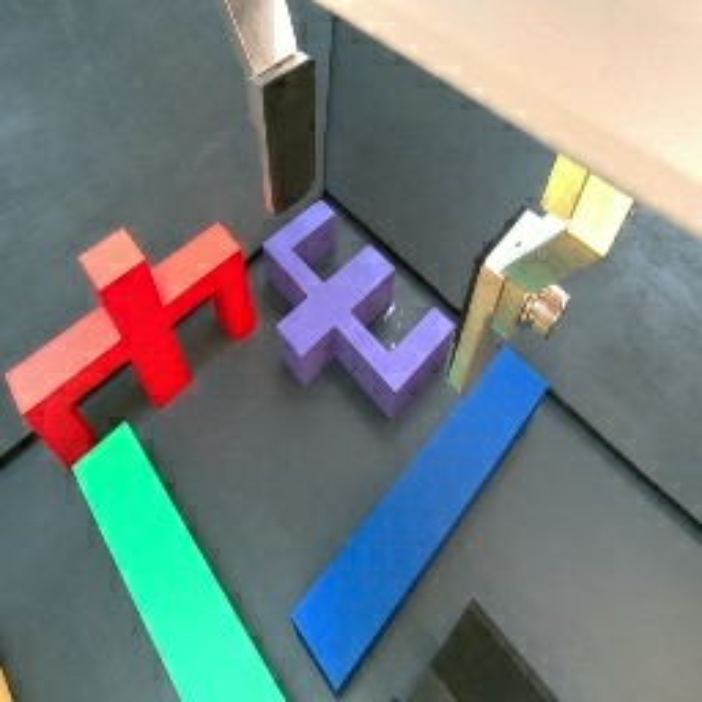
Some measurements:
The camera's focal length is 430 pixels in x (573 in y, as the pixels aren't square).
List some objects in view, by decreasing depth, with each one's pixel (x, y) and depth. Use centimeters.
- purple puzzle piece: [327, 322], 32.6 cm
- red puzzle piece: [138, 313], 27.3 cm
- blue rectangular block: [355, 599], 23.0 cm
- green rectangular block: [198, 637], 22.1 cm

